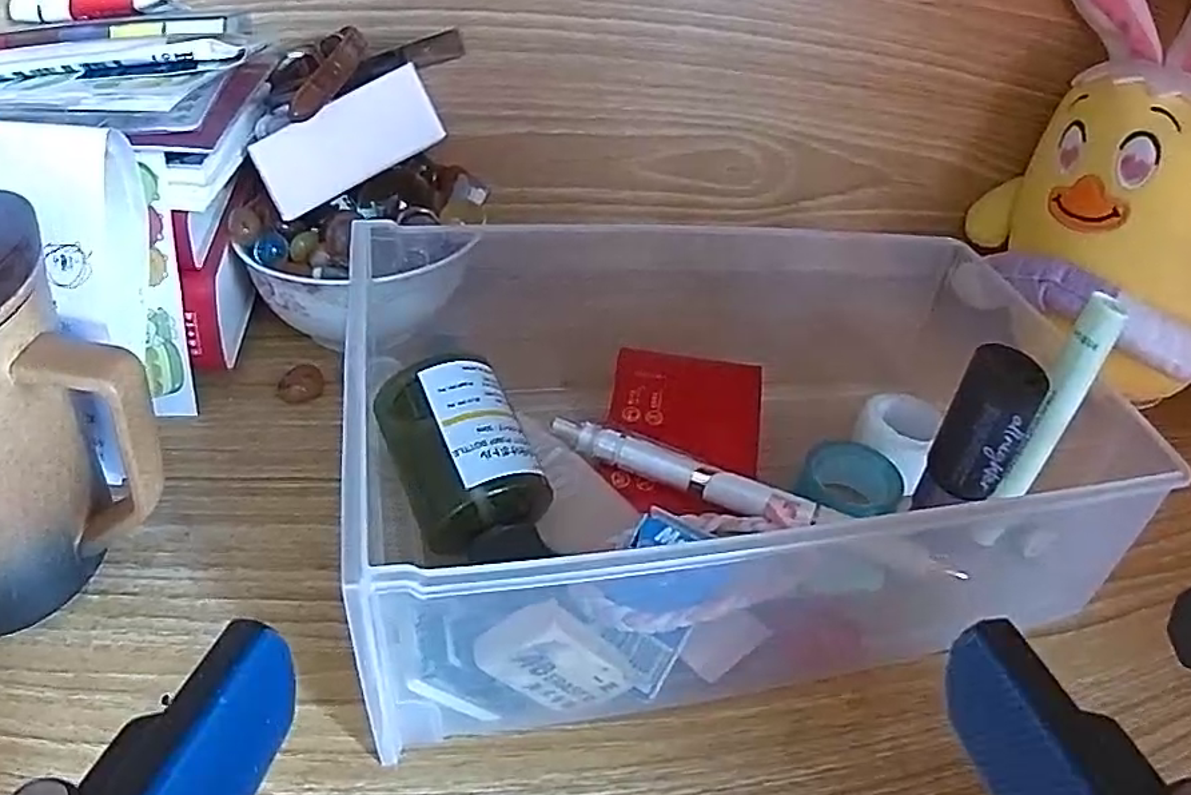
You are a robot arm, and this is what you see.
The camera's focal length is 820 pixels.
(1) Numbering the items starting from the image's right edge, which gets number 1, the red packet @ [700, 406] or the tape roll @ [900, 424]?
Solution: The tape roll
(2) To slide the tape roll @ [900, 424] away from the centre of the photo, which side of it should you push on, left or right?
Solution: Left
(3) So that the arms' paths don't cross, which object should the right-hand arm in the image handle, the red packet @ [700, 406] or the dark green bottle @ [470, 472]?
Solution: The red packet
